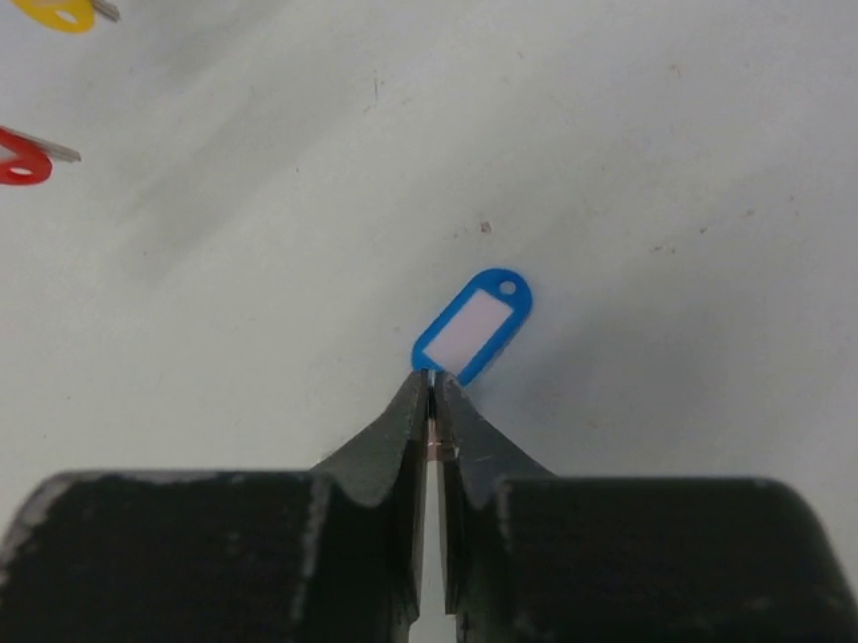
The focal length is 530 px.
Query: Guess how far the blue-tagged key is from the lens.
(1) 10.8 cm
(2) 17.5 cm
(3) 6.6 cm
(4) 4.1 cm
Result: (2)
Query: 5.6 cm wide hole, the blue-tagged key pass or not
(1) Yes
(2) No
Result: (1)
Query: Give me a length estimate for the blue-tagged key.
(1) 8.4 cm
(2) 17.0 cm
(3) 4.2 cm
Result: (3)
